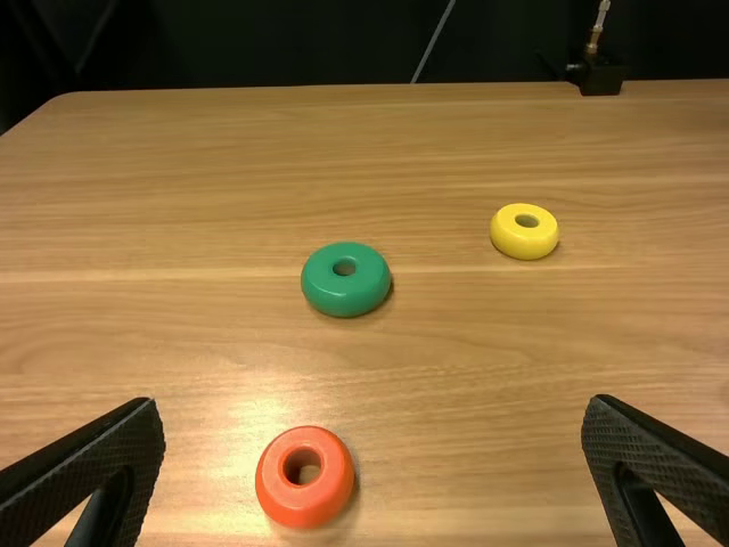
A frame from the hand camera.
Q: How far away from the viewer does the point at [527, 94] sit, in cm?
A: 54.1cm, roughly.
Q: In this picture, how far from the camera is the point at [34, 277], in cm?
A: About 31.4cm from the camera.
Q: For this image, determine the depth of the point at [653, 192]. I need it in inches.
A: Depth: 14.9in.
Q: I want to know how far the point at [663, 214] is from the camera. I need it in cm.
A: Roughly 35.5cm.
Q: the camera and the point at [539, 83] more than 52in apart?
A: no
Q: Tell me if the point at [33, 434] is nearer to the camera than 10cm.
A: no
